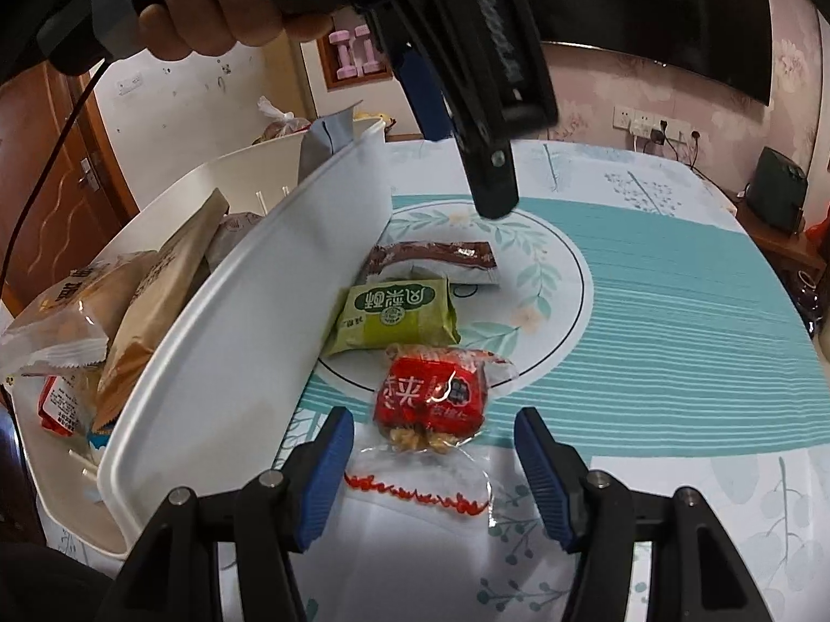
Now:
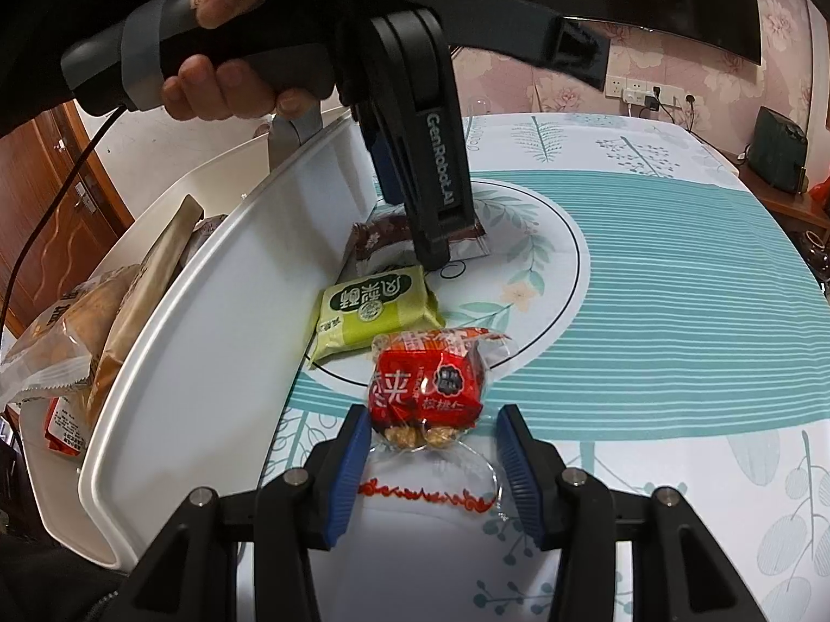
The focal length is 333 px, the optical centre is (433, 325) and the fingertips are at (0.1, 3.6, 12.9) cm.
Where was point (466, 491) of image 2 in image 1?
[459, 495]
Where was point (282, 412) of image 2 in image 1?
[294, 411]
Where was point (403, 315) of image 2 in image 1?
[423, 324]
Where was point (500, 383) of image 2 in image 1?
[503, 399]
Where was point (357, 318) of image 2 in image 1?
[379, 320]
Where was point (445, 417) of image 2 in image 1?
[449, 424]
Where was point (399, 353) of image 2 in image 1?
[414, 361]
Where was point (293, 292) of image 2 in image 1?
[315, 292]
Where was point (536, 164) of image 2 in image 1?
[546, 193]
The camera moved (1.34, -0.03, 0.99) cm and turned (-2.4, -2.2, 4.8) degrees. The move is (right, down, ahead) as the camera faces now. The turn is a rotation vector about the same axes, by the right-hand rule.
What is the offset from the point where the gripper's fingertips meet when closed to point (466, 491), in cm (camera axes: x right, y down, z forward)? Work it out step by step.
Match in image 1: (459, 495)
Lens distortion: too large to triangulate
Estimated depth ≈ 11.3 cm
Right of the camera ≈ 1.2 cm
Down from the camera ≈ 6.2 cm
Offset = (right, down, depth) − fingertips = (1.2, 6.2, 11.3) − (0.1, 3.6, 12.9) = (1.1, 2.6, -1.6) cm
Between the fingers? no
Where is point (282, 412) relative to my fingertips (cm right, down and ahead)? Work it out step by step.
Match in image 1: (294, 411)
Lens distortion: too large to triangulate
Estimated depth ≈ 14.9 cm
Right of the camera ≈ -7.5 cm
Down from the camera ≈ 4.3 cm
Offset = (right, down, depth) − fingertips = (-7.5, 4.3, 14.9) − (0.1, 3.6, 12.9) = (-7.6, 0.7, 2.0) cm
Between the fingers? no
